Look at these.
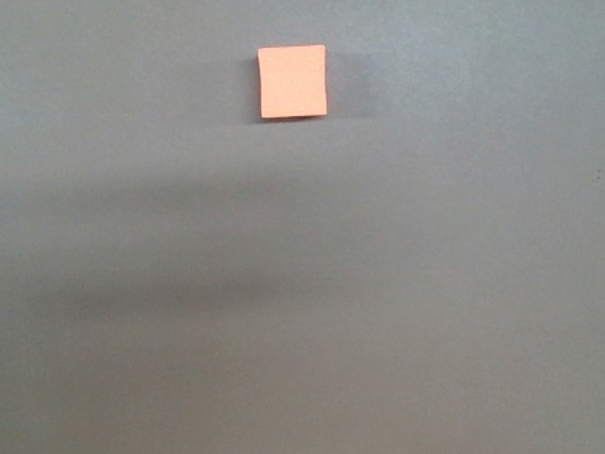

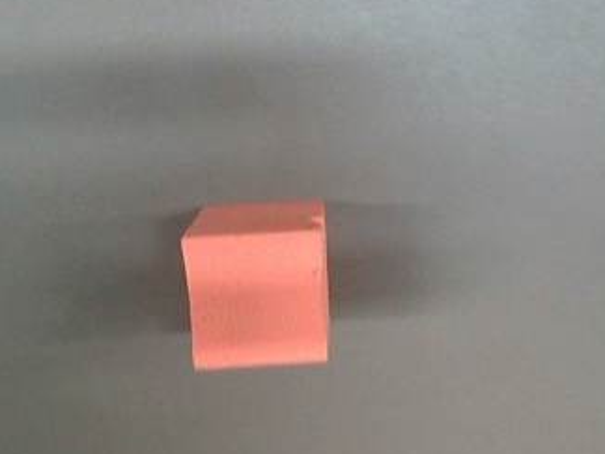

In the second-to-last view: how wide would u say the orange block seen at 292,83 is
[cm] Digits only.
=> 5.9
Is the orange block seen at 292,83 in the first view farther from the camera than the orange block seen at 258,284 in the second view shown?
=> yes
